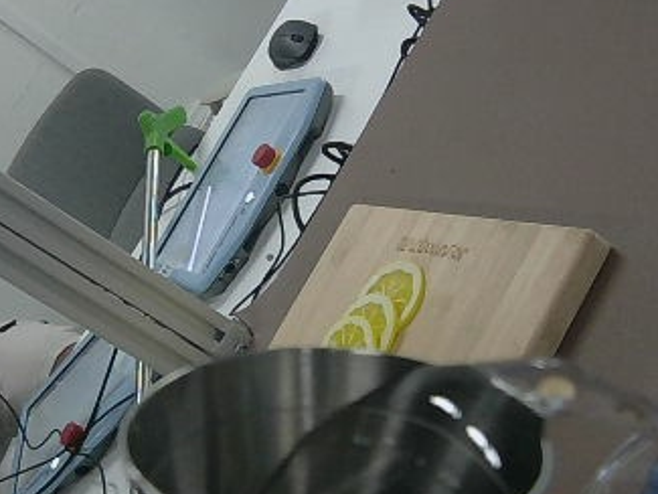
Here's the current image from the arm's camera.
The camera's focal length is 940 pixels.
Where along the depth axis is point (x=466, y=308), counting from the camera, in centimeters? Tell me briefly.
The range from the camera to point (x=466, y=308) is 52.9 cm.
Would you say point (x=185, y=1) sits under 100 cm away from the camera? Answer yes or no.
No.
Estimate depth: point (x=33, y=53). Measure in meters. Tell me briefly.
The distance between the lens and point (x=33, y=53) is 2.542 m.
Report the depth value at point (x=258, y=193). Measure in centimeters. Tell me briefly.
Point (x=258, y=193) appears at a camera distance of 108.6 cm.
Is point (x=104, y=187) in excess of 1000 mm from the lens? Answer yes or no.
Yes.
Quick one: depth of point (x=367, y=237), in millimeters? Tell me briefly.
From the viewpoint of this photo, point (x=367, y=237) is 653 mm away.
